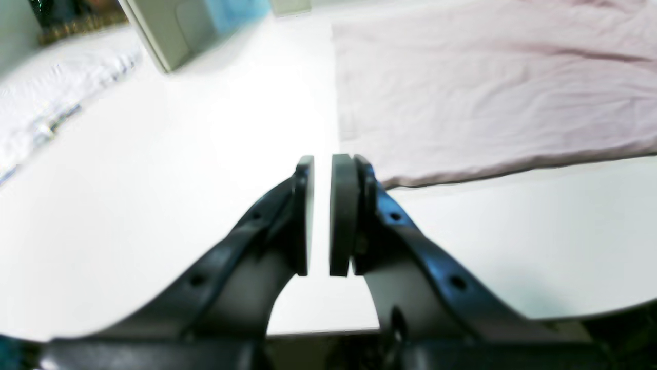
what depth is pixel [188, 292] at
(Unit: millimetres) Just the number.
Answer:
59
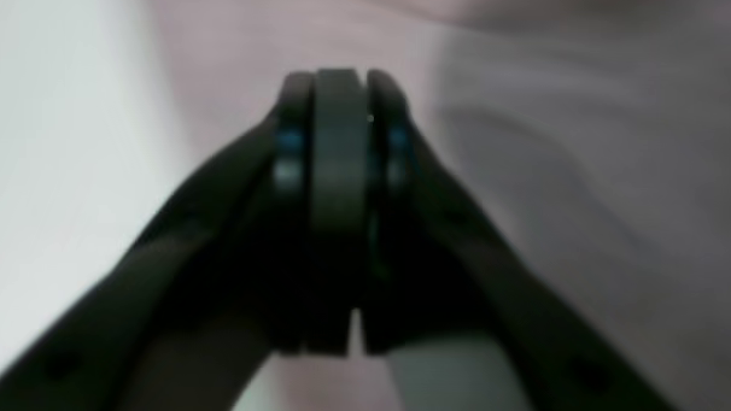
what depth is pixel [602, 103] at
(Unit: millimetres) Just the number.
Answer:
187
